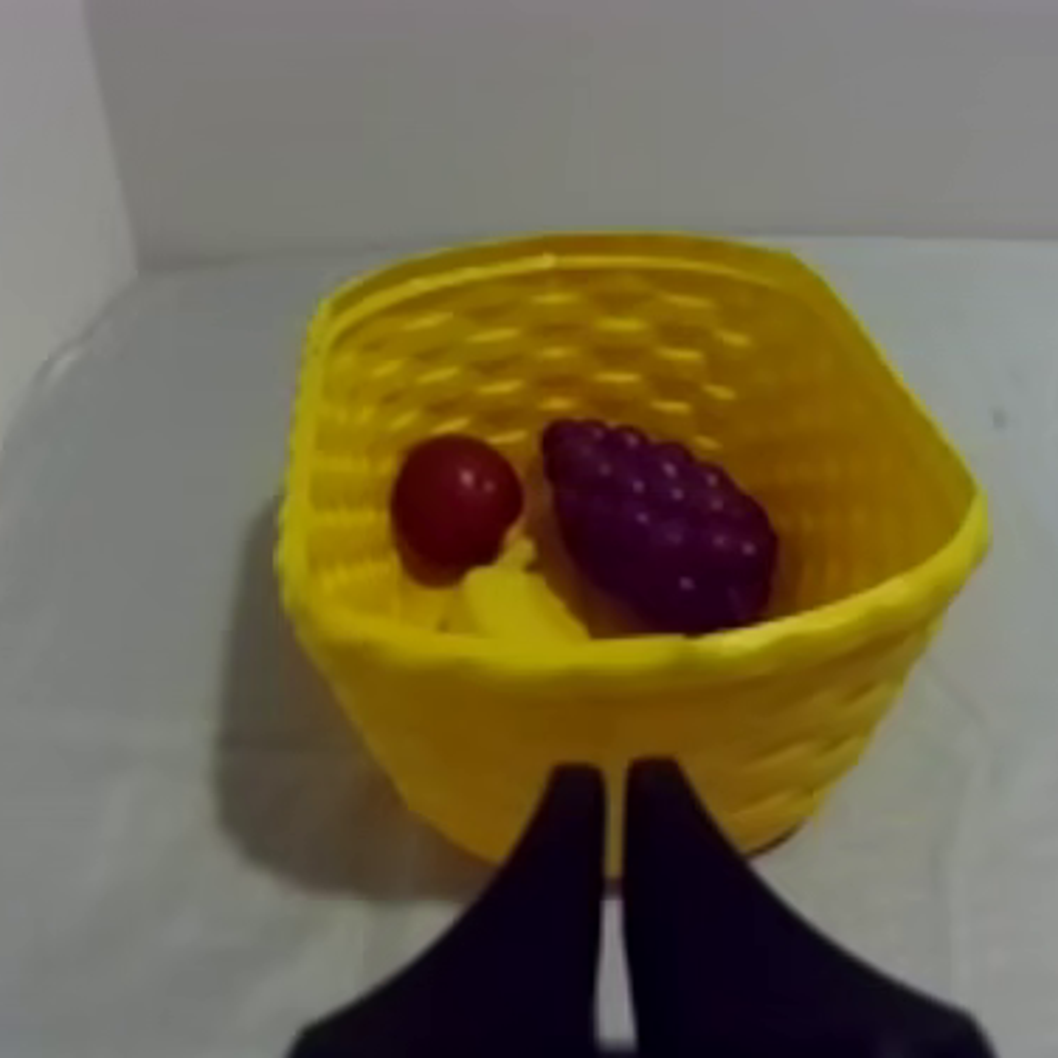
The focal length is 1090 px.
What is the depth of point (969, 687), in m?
0.373
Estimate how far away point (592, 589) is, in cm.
40.2
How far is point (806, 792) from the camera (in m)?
0.305
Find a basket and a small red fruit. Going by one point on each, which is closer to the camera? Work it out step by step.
Basket: pixel (825, 676), depth ≈ 25.9 cm
Small red fruit: pixel (457, 502), depth ≈ 41.3 cm
Comparison: 25.9 < 41.3
Closer to the camera: basket
